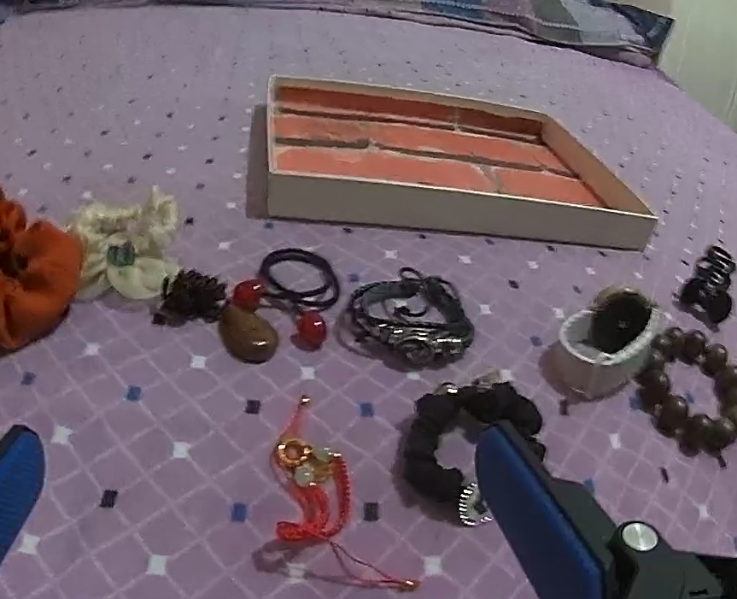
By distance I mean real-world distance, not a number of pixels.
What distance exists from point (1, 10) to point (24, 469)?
1345 millimetres

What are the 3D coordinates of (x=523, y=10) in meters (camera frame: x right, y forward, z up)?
(0.446, 1.208, 0.741)

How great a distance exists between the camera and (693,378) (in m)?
0.300

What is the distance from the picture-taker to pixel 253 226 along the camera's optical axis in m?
0.345

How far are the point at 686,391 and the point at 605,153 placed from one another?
1.378 ft

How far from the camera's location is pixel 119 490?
18.4 centimetres

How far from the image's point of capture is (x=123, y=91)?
0.528 metres

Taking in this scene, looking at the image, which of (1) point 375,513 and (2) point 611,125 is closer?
(1) point 375,513

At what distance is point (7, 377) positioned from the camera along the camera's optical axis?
202 mm

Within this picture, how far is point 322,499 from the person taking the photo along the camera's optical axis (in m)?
0.201

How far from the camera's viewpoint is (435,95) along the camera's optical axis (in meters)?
0.555

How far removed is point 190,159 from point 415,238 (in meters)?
0.200

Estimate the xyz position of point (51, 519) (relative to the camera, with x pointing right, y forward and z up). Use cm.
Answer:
(-11.8, 16.5, -8.9)

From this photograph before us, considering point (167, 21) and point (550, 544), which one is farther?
point (167, 21)

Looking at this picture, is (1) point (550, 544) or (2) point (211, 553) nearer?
(1) point (550, 544)

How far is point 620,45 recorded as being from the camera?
128.5 cm

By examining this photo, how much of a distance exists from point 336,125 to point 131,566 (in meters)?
0.448

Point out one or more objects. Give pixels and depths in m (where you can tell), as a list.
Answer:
- empty tray (452, 215): 0.373 m
- orange scrunchie (2, 264): 0.227 m
- leather bracelet (410, 320)
- black scrunchie (456, 437): 0.237 m
- red tassel charm (312, 493): 0.203 m
